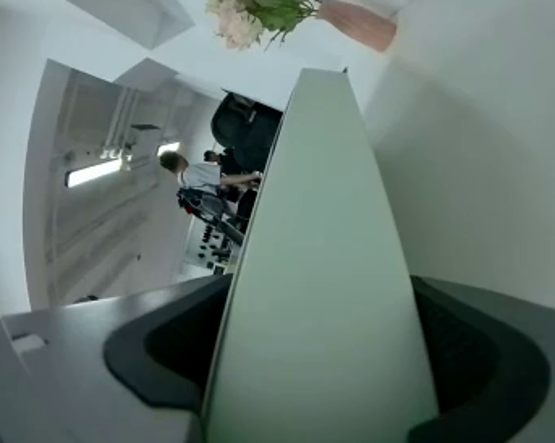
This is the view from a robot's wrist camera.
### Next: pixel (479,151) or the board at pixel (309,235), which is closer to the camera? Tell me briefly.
Pretty sure it's the board at pixel (309,235).

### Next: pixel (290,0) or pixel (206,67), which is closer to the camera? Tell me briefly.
Pretty sure it's pixel (290,0).

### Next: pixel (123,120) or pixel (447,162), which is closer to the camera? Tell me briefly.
Pretty sure it's pixel (447,162).

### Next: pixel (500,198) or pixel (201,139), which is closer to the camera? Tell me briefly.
Pretty sure it's pixel (500,198).

